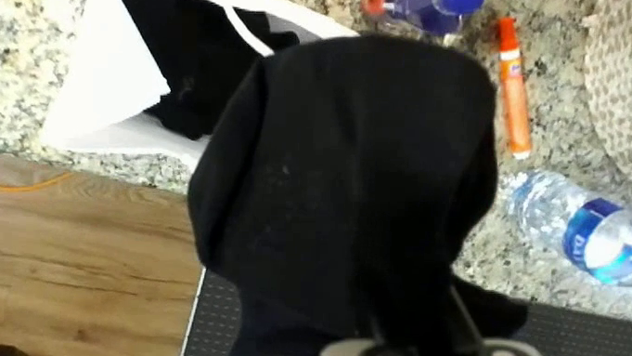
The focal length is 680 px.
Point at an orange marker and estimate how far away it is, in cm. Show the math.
Location: (510, 48)
Edge pixels: (504, 18), (522, 159)
Apparent size = √((522 − 504)² + (159 − 18)²) = 142 px
Actual size ≈ 12.9 cm
Distance from the camera = focal length × actual size / apparent size = 680 × 12.9 / 142 = 61.8 cm
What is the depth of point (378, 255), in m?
0.145
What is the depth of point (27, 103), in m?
0.658
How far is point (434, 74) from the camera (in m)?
0.145
